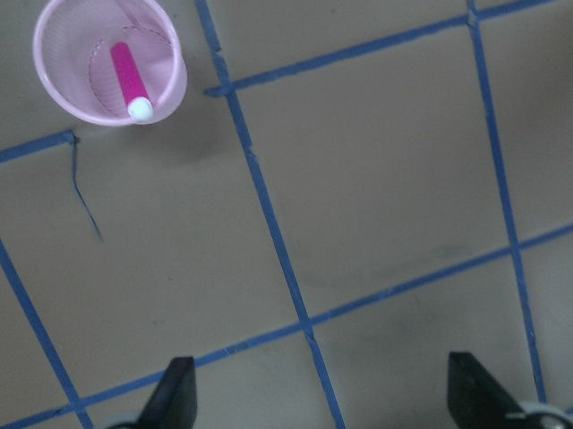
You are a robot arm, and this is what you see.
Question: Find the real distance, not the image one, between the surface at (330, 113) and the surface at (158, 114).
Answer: 155 mm.

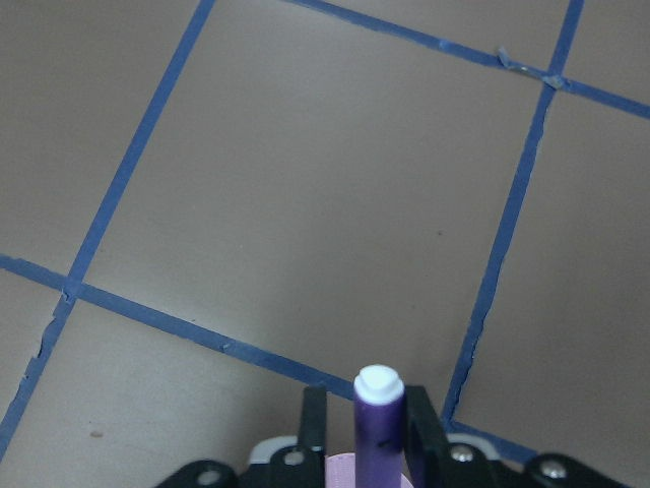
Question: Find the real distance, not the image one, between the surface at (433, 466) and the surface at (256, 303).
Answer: 188 mm.

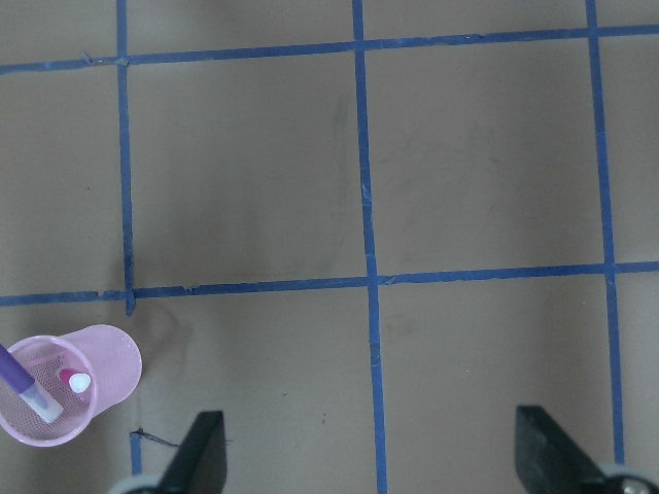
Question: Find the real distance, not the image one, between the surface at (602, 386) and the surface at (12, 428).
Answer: 538 mm.

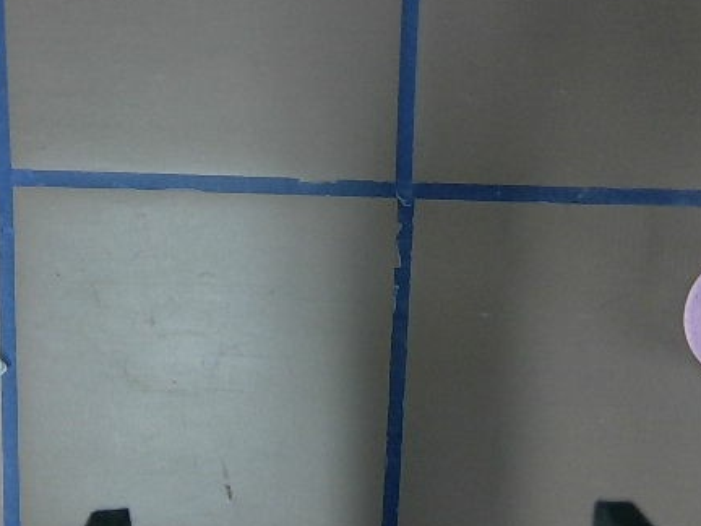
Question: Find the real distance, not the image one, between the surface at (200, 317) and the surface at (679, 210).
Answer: 294 mm.

